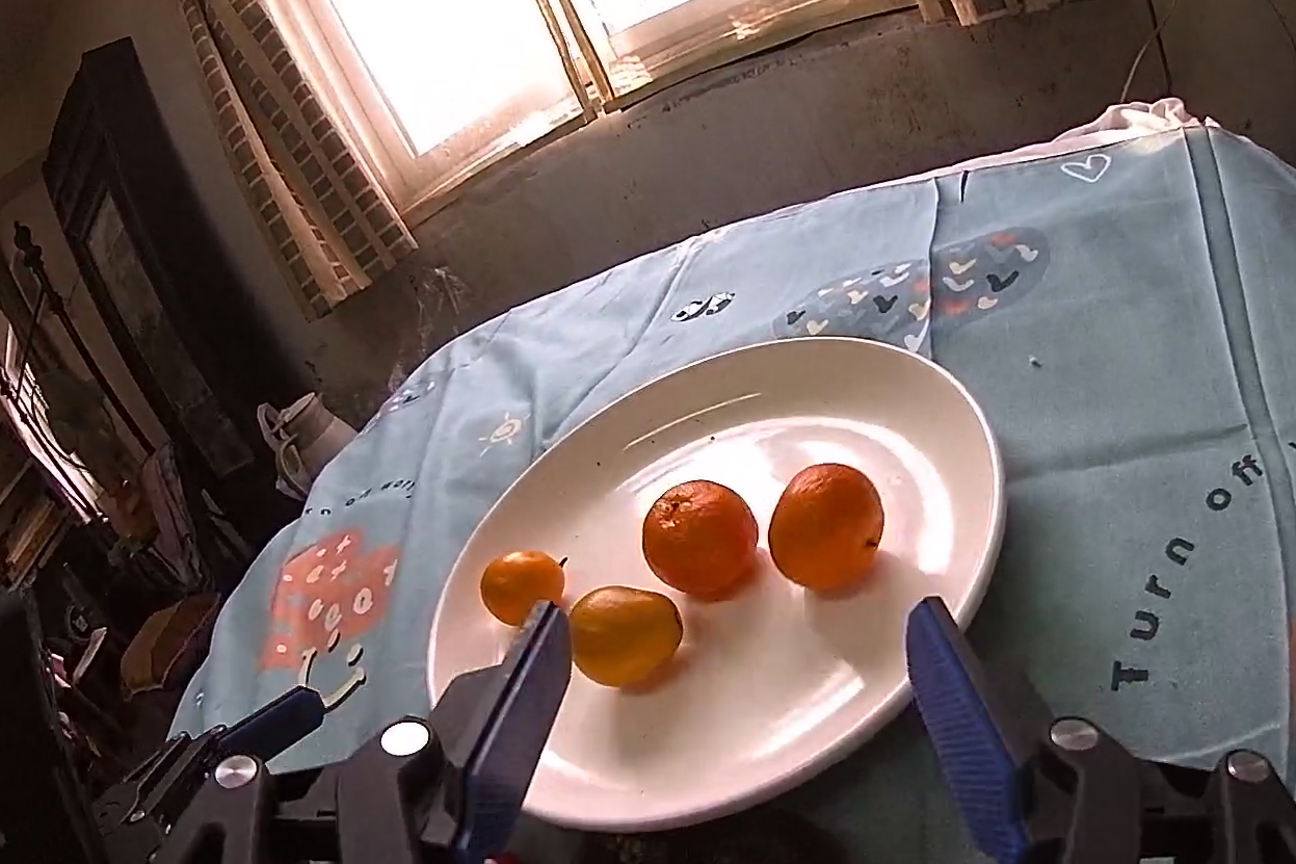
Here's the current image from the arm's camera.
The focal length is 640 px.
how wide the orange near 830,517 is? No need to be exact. Approx. 0.04 m.
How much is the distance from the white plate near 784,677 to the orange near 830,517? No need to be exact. Approx. 0.06 m.
